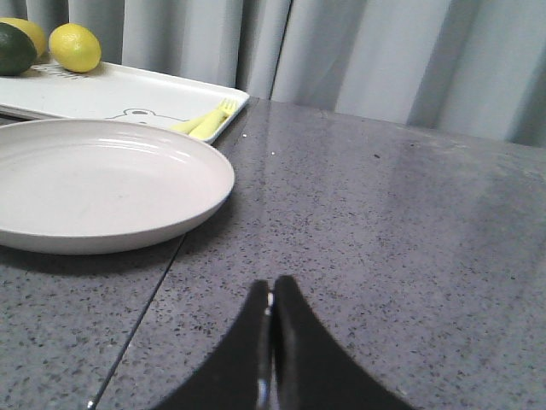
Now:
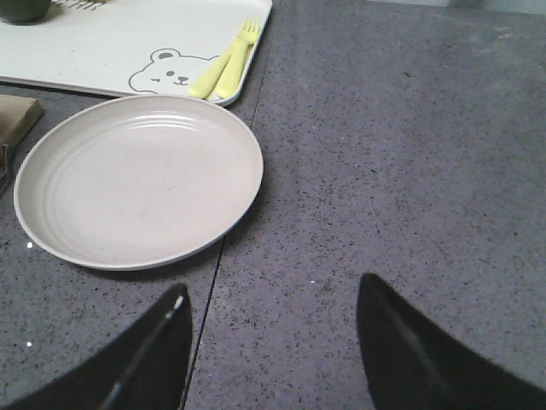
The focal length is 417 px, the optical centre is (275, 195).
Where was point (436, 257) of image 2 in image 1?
[431, 289]
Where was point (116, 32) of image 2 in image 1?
[92, 93]
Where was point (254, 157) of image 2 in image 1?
[224, 176]
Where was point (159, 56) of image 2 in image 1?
[133, 112]
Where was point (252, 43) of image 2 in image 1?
[228, 116]
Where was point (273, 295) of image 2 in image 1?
[235, 305]
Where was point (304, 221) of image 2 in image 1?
[277, 243]
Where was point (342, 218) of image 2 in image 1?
[320, 245]
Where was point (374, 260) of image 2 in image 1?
[360, 284]
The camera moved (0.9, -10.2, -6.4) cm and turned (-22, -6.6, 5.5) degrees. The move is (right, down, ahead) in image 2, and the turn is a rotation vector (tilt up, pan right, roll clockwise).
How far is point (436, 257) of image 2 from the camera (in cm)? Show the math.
Same point in image 1: (431, 289)
Lens distortion: small
Without the rotation = (431, 289) rotated by (22, 6.6, -5.5) degrees = (489, 109)
Shift in y = 109 − 257 = -148 px
Pixels from centre = 109 − 195 = -86 px
Depth = (focal length × move down − pixels from centre × move ahead) ÷ shift = (417 × (-10.2) − (-86) × (-6.4)) ÷ (-148) = (-4253.4 − 550.4) ÷ (-148) = -4803.8 ÷ (-148) = 32.5 cm
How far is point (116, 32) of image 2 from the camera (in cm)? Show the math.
Same point in image 1: (92, 93)
Lens distortion: small
Without the rotation = (92, 93) rotated by (22, 6.6, -5.5) degrees = (102, -74)
Shift in y = -74 − 32 = -106 px
Pixels from centre = -74 − 195 = -269 px
Depth = (focal length × move down − pixels from centre × move ahead) ÷ shift = (417 × (-10.2) − (-269) × (-6.4)) ÷ (-106) = (-4253.4 − 1721.6) ÷ (-106) = -5975 ÷ (-106) = 56.4 cm
